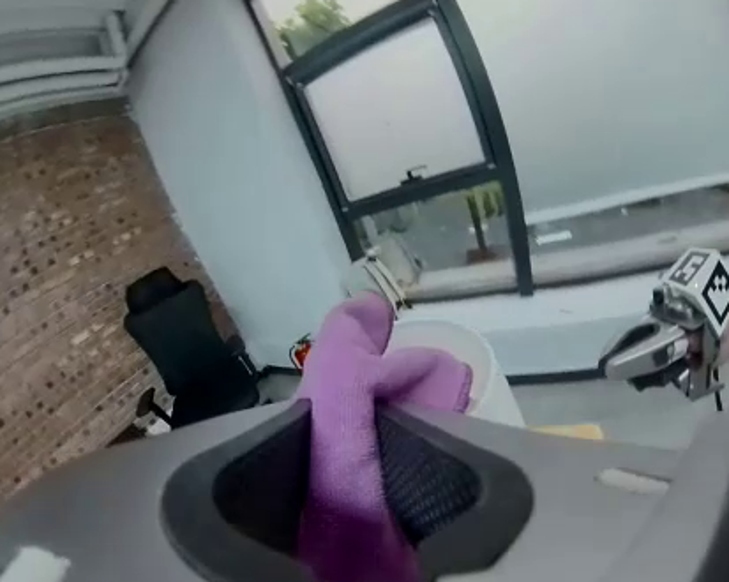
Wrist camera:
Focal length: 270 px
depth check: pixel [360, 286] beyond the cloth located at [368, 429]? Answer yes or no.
Yes
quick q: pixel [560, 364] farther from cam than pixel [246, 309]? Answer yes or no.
No
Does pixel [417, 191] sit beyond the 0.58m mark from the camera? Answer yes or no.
Yes
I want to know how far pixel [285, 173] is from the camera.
1.19m
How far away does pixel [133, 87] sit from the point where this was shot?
1.17m
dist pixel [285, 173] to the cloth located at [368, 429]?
1.32m
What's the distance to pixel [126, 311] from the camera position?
1.29m
